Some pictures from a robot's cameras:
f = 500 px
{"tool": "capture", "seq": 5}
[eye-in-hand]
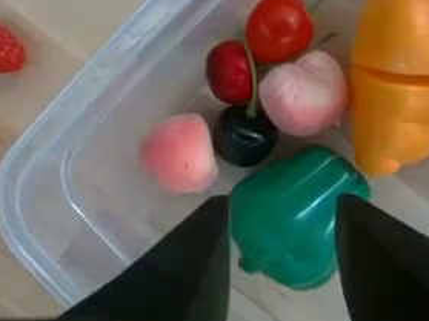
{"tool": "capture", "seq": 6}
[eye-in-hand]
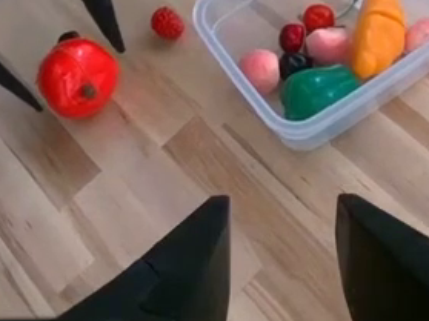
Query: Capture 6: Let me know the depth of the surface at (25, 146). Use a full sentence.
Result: The camera is separated from the surface at (25, 146) by 410 mm.
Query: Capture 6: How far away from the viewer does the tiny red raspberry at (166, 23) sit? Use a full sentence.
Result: The tiny red raspberry at (166, 23) lies at roughly 404 mm from the camera.
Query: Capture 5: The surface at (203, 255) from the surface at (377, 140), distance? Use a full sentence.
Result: The estimated distance from the surface at (377, 140) to the surface at (203, 255) is 106 mm.
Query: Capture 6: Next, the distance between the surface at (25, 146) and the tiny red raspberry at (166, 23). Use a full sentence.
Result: distance from the surface at (25, 146) to the tiny red raspberry at (166, 23) is roughly 151 mm
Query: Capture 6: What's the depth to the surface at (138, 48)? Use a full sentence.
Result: The z-distance from the camera to the surface at (138, 48) is 422 mm.
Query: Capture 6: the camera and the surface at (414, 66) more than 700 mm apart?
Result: no
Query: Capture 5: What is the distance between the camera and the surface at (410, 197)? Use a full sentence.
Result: From where the picture was taken, the surface at (410, 197) is about 209 mm away.
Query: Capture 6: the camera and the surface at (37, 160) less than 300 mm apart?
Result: no
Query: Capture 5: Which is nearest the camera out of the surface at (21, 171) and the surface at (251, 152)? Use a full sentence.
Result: When the surface at (21, 171) and the surface at (251, 152) are compared by distance to the camera, the closer is the surface at (251, 152).
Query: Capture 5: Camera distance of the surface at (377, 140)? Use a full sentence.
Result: The distance from the camera to the surface at (377, 140) is 164 mm.
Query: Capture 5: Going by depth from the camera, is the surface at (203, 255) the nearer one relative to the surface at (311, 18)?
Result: yes
